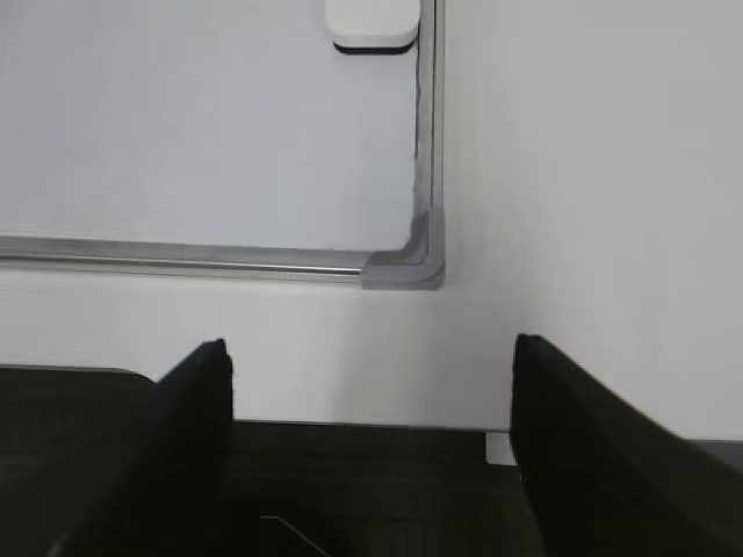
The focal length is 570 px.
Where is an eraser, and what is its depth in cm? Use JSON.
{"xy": [365, 26], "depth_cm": 37.9}
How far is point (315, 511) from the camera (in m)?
0.907
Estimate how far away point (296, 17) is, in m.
0.400
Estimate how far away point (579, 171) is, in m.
0.350
